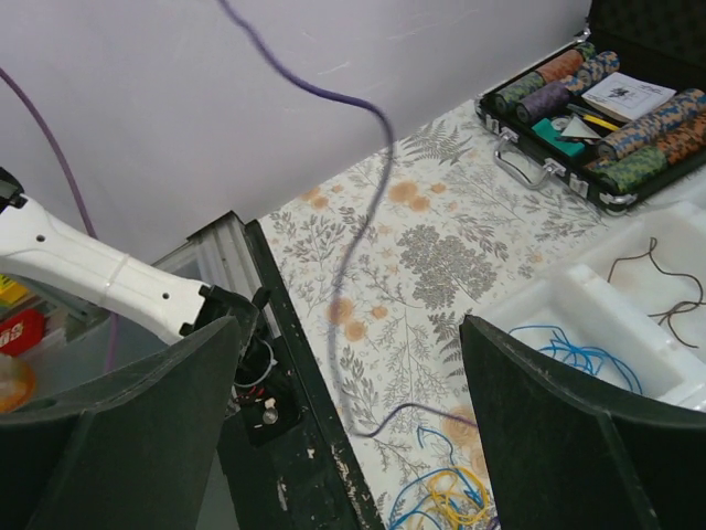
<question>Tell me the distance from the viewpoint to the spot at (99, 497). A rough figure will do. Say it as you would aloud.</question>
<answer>Sixty-nine millimetres</answer>
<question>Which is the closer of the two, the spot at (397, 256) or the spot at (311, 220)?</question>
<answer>The spot at (397, 256)</answer>
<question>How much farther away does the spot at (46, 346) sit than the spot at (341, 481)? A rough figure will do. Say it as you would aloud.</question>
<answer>Two hundred eighty-one millimetres</answer>
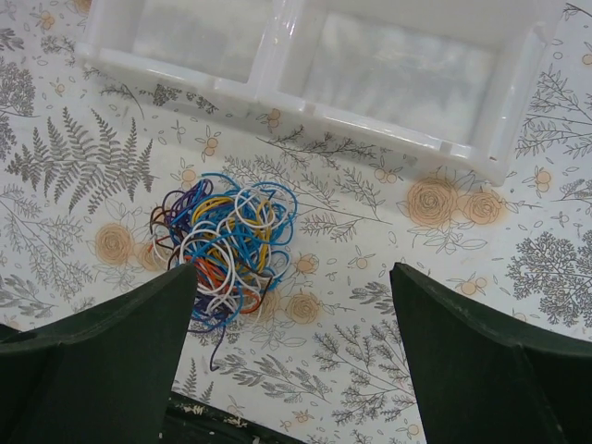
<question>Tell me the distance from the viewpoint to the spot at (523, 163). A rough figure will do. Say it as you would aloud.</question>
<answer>Two hundred ninety-one millimetres</answer>
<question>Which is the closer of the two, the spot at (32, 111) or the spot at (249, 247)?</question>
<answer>The spot at (249, 247)</answer>
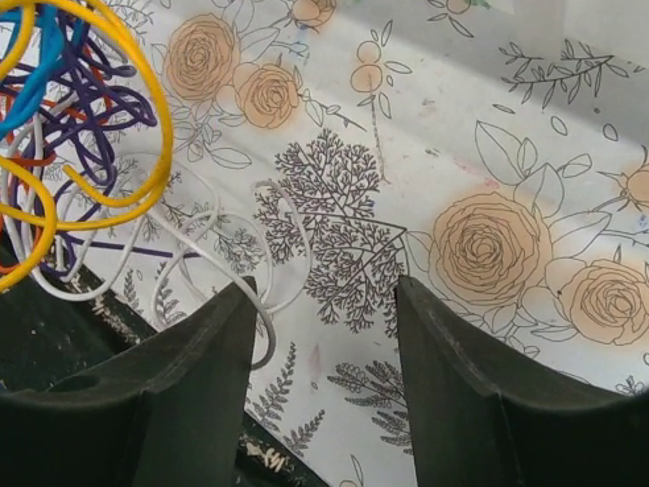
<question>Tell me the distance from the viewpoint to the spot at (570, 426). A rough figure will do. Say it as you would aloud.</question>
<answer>Forty-four millimetres</answer>
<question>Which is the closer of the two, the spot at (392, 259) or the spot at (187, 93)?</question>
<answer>The spot at (392, 259)</answer>
